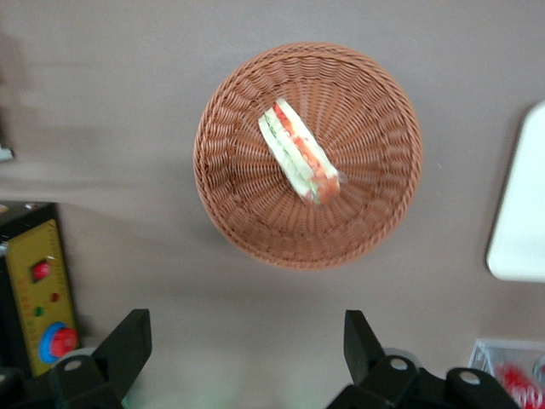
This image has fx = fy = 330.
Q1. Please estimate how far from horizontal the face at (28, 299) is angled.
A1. ~89°

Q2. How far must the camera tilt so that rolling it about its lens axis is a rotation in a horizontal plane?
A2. ~16°

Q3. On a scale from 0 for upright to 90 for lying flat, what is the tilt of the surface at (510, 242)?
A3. ~90°

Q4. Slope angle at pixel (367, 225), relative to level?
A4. ~56°

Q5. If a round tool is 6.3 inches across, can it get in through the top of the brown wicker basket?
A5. yes

